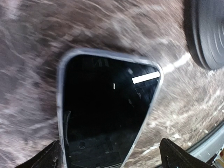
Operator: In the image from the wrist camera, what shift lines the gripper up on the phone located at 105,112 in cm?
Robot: Adjust 0.6 cm left and 2.7 cm up.
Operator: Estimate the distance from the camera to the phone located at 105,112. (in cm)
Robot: The phone located at 105,112 sits about 9.6 cm away.
